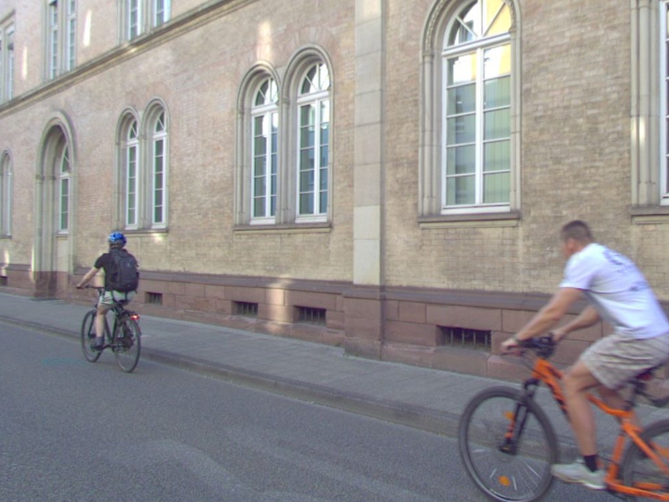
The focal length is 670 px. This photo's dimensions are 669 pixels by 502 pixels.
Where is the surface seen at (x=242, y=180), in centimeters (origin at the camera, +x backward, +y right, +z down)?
(-1224, -161, -123)

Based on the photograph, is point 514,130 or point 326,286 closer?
point 514,130

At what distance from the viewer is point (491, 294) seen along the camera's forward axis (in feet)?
24.4

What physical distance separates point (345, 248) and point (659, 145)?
4969mm

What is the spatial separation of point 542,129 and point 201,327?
785 cm

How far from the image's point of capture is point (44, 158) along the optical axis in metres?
20.6

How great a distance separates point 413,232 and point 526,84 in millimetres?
2320

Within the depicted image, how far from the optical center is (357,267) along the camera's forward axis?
913 centimetres

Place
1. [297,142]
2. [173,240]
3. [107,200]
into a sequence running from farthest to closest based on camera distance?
[107,200] → [173,240] → [297,142]

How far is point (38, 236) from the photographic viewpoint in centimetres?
2057

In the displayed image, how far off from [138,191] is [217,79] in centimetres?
381

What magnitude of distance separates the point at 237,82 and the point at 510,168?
19.7ft

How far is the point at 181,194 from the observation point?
45.5ft

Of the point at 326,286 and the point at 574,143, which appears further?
the point at 326,286

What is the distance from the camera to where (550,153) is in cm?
687

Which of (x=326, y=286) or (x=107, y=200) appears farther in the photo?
(x=107, y=200)

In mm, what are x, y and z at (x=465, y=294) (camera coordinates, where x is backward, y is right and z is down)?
(-7777, 1544, 498)

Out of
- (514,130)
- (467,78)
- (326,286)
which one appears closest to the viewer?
(514,130)

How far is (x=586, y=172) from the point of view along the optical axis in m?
6.52

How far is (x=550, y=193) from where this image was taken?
6887mm

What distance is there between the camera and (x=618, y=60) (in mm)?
6257

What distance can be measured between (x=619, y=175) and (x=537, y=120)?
1148mm

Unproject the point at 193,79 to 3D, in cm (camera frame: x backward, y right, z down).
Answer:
(-1362, -274, -331)
